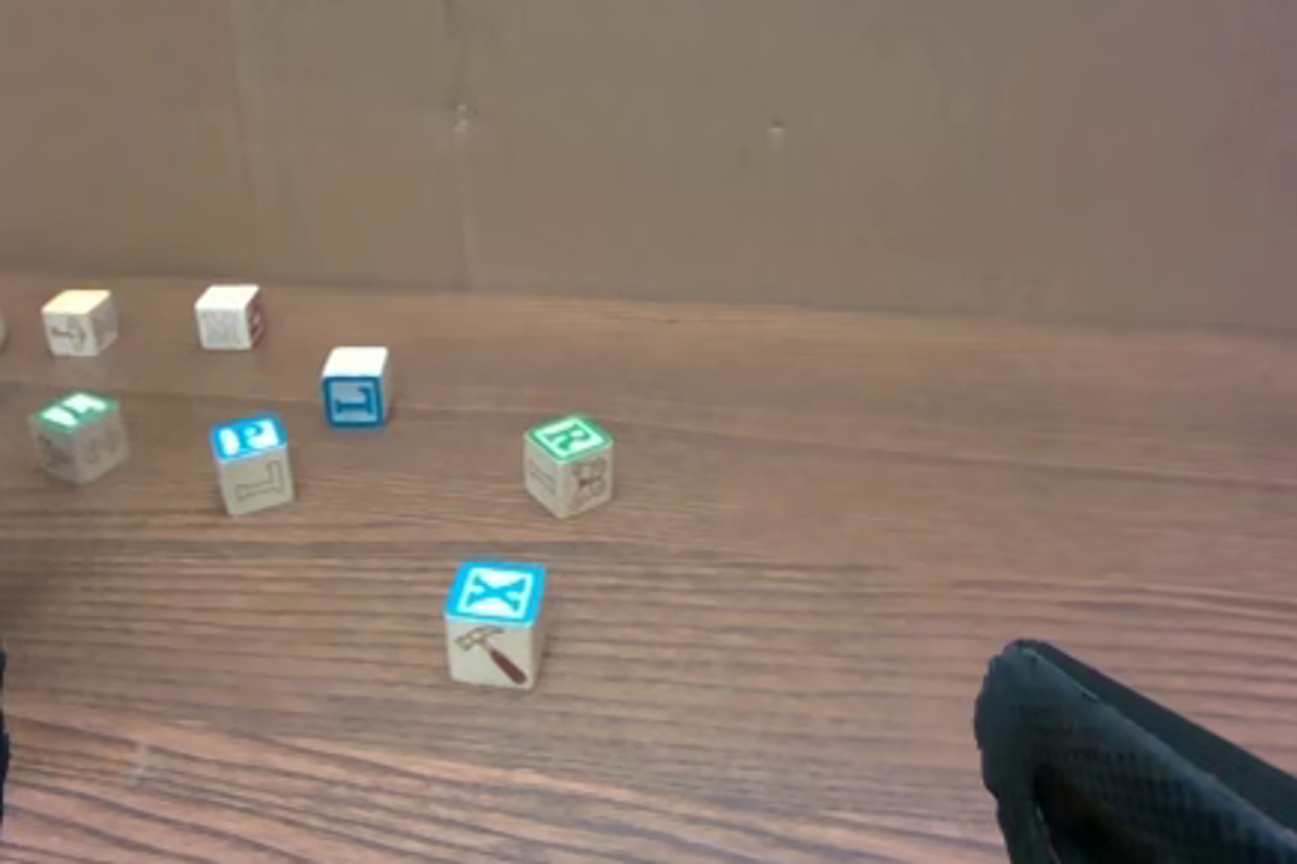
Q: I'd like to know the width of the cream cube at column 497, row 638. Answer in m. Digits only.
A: 0.032
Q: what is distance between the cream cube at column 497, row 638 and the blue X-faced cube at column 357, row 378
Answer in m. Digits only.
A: 0.194
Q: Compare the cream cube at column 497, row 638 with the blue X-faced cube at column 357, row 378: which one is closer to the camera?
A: cream cube
